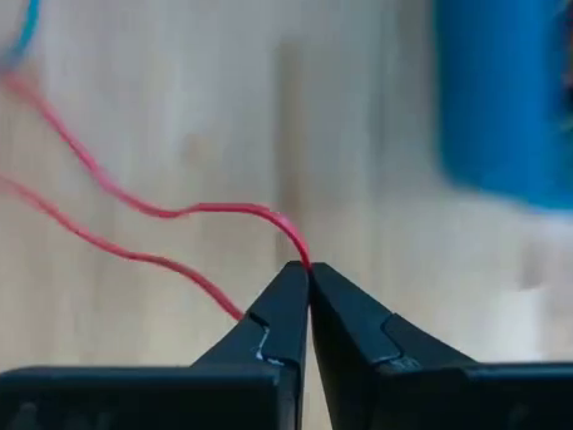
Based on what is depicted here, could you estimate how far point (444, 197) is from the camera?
0.608 feet

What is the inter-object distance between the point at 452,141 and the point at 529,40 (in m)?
0.054

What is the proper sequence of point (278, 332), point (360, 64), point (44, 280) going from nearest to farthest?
point (278, 332), point (44, 280), point (360, 64)

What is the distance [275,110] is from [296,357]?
0.123 meters

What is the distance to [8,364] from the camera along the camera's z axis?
0.490 ft

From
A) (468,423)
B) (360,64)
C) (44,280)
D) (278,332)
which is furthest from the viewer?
(360,64)

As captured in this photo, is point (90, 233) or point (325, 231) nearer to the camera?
point (90, 233)

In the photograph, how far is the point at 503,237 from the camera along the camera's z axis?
0.634 ft

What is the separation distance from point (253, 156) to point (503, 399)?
0.459 feet

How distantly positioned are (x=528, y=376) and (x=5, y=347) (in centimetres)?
17.3

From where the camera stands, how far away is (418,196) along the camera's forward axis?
0.599 feet

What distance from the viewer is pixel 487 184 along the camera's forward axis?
16.1 centimetres

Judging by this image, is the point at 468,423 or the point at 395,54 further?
the point at 395,54

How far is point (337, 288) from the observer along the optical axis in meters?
0.087

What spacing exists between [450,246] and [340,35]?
0.344 ft

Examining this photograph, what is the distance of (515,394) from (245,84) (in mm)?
149

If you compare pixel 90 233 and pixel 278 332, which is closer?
pixel 278 332

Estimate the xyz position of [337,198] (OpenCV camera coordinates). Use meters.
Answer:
(0.022, -0.007, 0.174)

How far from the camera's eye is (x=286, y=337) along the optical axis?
66mm

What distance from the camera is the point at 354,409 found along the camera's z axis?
2.80 inches

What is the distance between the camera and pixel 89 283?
0.154 m

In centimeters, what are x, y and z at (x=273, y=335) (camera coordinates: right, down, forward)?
(-0.2, 2.0, 6.7)

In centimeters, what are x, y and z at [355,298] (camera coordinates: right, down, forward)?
(1.4, 1.7, 8.2)
